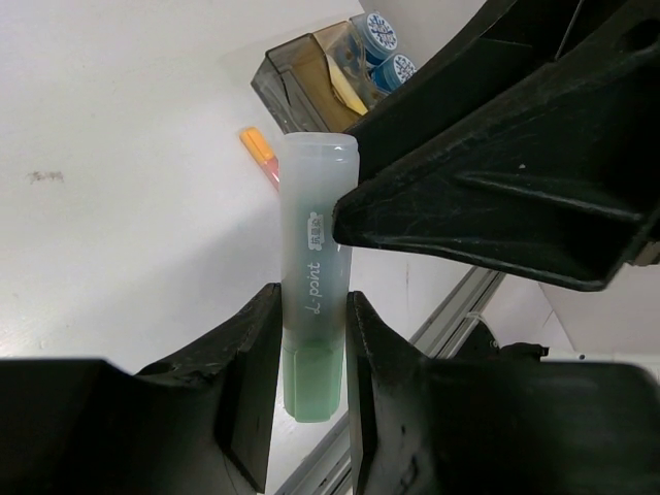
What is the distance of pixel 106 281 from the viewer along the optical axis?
0.375m

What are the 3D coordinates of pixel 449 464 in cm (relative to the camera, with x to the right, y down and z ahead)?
(1.0, 1.8, 3.4)

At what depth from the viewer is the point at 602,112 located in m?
0.092

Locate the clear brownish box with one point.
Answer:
[281, 80]

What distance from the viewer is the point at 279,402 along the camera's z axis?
0.445m

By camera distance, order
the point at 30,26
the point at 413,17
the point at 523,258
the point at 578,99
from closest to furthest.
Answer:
the point at 578,99, the point at 523,258, the point at 30,26, the point at 413,17

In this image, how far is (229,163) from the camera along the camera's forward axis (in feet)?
1.553

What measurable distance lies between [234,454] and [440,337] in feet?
1.874

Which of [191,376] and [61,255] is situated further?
[61,255]

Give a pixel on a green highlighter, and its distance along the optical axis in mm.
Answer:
[318,227], 125 mm

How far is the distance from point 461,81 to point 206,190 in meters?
0.370

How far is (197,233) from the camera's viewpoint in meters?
0.434

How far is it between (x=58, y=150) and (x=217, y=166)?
0.153m

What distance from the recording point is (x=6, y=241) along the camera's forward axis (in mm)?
339

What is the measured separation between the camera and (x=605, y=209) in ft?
0.334

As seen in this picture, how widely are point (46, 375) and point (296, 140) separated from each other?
9.3 centimetres

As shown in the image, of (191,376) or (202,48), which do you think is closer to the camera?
(191,376)

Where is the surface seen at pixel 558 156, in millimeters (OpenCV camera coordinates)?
(57, -24, 99)

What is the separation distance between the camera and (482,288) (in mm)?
695
